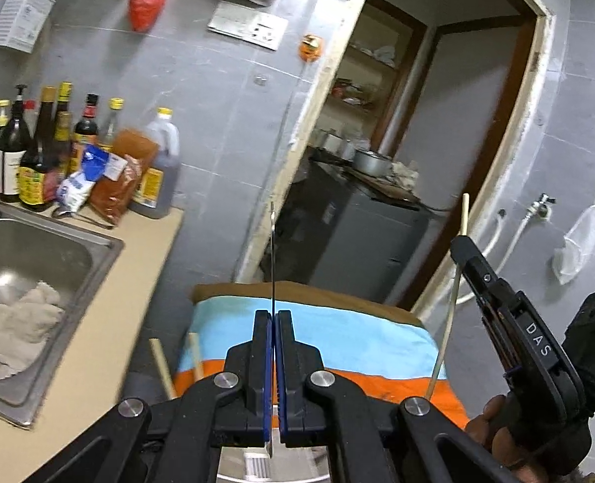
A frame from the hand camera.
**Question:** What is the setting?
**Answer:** It is a kitchen with grey tiled walls.

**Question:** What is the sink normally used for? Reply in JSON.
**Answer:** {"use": "washing dishes and food"}

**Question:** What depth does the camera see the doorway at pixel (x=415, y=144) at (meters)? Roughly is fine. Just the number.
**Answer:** 1.72

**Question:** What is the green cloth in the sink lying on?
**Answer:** The cloth is whitish, not green; it's lying in the metal sink.

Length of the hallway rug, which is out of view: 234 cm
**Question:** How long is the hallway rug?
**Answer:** 234 cm

